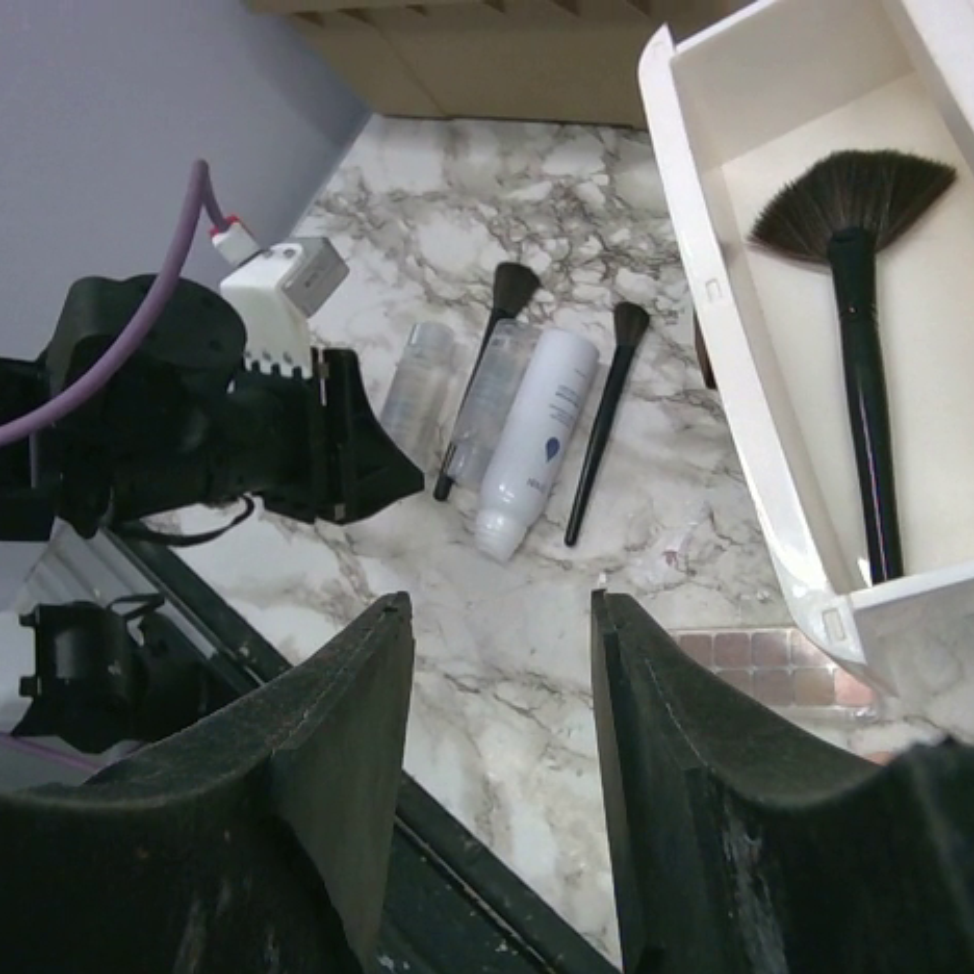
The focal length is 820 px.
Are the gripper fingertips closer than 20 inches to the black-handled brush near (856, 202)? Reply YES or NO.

YES.

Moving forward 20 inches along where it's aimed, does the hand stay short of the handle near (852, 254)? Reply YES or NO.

NO.

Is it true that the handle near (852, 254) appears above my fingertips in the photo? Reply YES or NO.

YES.

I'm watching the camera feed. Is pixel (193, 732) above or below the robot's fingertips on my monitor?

Below.

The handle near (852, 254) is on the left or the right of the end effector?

Right.

